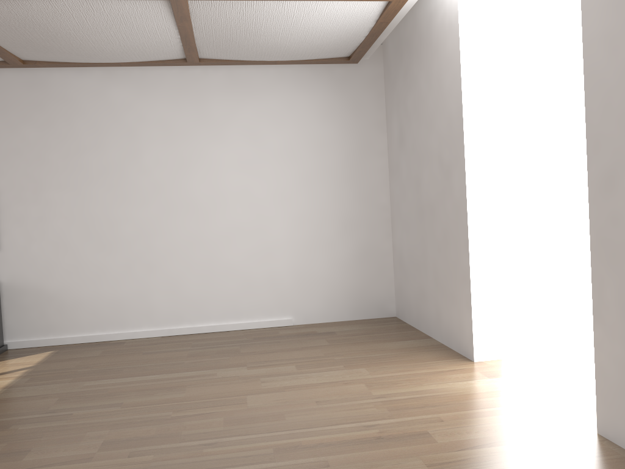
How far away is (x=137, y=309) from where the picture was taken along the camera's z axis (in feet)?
15.9

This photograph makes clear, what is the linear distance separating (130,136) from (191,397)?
2636 mm

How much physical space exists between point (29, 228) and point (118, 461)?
3064 mm

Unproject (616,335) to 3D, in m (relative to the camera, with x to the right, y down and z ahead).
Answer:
(1.23, 0.41, 2.19)

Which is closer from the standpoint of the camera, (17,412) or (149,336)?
(17,412)

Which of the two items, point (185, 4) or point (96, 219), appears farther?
point (96, 219)

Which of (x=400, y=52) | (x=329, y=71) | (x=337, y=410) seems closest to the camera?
(x=337, y=410)

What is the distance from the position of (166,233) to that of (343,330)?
1.80m

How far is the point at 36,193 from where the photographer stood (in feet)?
15.4

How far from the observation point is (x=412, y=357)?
3719mm

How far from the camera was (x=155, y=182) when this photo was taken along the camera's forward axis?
485cm

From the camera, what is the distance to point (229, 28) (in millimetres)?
3772

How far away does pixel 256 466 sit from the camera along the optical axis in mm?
2199

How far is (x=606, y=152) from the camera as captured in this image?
2.18 metres

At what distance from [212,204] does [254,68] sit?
130 centimetres

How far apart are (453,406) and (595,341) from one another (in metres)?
0.78

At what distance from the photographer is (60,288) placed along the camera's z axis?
4.75 metres

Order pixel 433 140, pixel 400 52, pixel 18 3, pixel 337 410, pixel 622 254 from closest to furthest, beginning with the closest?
pixel 622 254 < pixel 337 410 < pixel 18 3 < pixel 433 140 < pixel 400 52

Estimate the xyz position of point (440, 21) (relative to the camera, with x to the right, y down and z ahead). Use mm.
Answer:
(886, -1474, 3750)

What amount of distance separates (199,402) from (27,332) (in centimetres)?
251

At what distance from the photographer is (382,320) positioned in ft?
16.5

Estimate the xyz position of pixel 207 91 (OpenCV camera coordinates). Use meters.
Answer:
(-0.95, -1.30, 4.90)
